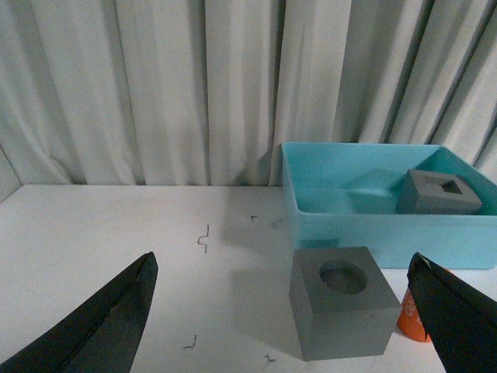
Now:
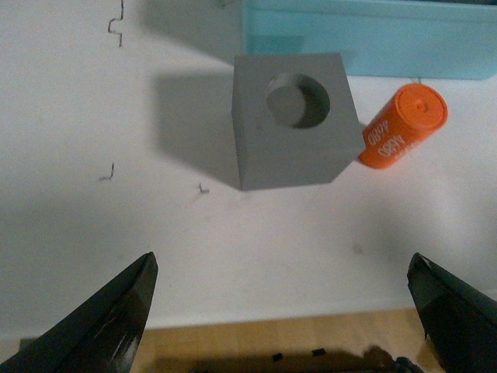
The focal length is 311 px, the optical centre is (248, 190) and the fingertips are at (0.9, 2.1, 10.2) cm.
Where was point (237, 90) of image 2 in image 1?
[298, 270]
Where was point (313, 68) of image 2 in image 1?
[349, 255]
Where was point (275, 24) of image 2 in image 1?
[317, 232]
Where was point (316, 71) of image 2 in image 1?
[352, 257]
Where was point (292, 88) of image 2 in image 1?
[337, 270]
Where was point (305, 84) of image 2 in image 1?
[346, 266]
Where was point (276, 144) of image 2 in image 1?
[333, 304]
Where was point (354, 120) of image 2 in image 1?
[388, 288]
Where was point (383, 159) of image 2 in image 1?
[422, 328]
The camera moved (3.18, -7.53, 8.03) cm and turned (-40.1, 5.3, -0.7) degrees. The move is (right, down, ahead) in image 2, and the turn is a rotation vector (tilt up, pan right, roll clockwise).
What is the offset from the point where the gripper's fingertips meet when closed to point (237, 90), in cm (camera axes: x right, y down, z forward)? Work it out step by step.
Same point in image 1: (298, 270)
Lens distortion: small
With the camera's turn undone = (298, 270) rotated by (40.1, -5.3, 0.7) degrees = (271, 41)
Parallax in y = 41 - 90 = -49 px
Pixels from centre = 41 - 190 = -149 px
Depth = (focal length × move down - pixels from centre × move ahead) / parallax = (311 × (-7.53) - (-149) × 8.03) / (-49) = (-2341.83 - (-1196.47)) / (-49) = -1145.36 / (-49) = 23.4 cm
Right of the camera = (x - centre x) × depth / focal length = (237 - 248) × 23.4 / 311 = -0.8 cm
Down from the camera = (y - centre y) × depth / focal length = (90 - 190) × 23.4 / 311 = -7.5 cm
From the fingertips = (right, down, depth) - fingertips = (-0.8, -7.5, 23.4) - (0.9, 2.1, 10.2) = (-1.7, -9.6, 13.2) cm
Between the fingers? no
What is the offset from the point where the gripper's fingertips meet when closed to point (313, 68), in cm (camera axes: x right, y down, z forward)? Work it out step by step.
Same point in image 1: (349, 255)
Lens distortion: small
With the camera's turn undone = (349, 255) rotated by (40.1, -5.3, 0.7) degrees = (327, 25)
Parallax in y = 25 - 68 = -43 px
Pixels from centre = 25 - 190 = -165 px
Depth = (focal length × move down - pixels from centre × move ahead) / parallax = (311 × (-7.53) - (-165) × 8.03) / (-43) = (-2341.83 - (-1324.95)) / (-43) = -1016.88 / (-43) = 23.6 cm
Right of the camera = (x - centre x) × depth / focal length = (313 - 248) × 23.6 / 311 = 4.9 cm
Down from the camera = (y - centre y) × depth / focal length = (68 - 190) × 23.6 / 311 = -9.3 cm
From the fingertips = (right, down, depth) - fingertips = (4.9, -9.3, 23.6) - (0.9, 2.1, 10.2) = (4.0, -11.4, 13.4) cm
Between the fingers? no
